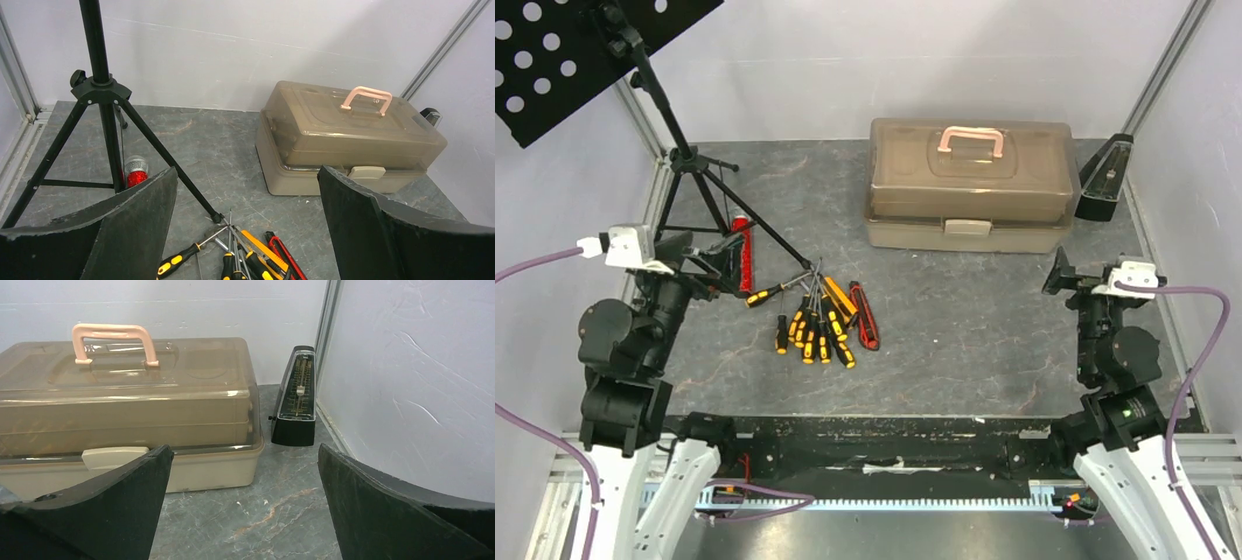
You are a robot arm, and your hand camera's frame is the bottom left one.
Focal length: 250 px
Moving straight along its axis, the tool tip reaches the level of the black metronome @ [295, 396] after 27 centimetres.
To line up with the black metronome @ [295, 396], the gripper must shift right.
